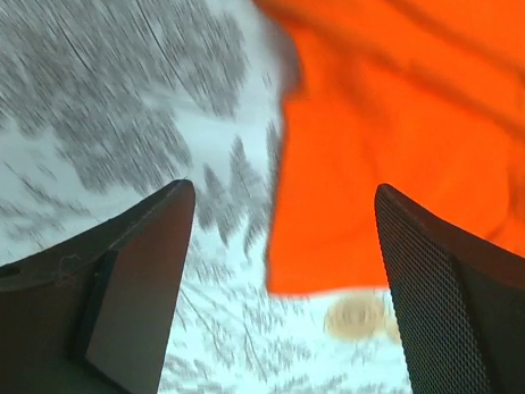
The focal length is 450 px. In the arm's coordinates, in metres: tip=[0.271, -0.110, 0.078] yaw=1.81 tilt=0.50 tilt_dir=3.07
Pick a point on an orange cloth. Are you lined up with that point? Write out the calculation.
Orange cloth: pixel (466, 5)
Spot straight below the gripper: (259, 122)
Error right in the picture ≈ 0.081 m
Error up in the picture ≈ 0.055 m
Picture right, in the arm's axes = (cos(yaw), sin(yaw)) = (cos(1.81), sin(1.81)) = (-0.237, 0.972)
Picture up, in the arm's axes = (-sin(yaw), cos(yaw)) = (-0.972, -0.237)
Move = error right × picture right + error up × picture up = 0.081 × (-0.237, 0.972) + 0.055 × (-0.972, -0.237) = (-0.073, 0.066) m
Goal = tip + move = (0.271, -0.110) + (-0.073, 0.066) = (0.198, -0.044) m
Distance to move = √((-0.073)² + 0.066²) = 0.098 m
Lined up (within 0.02 m)? 0.098 ≥ 0.02, so no
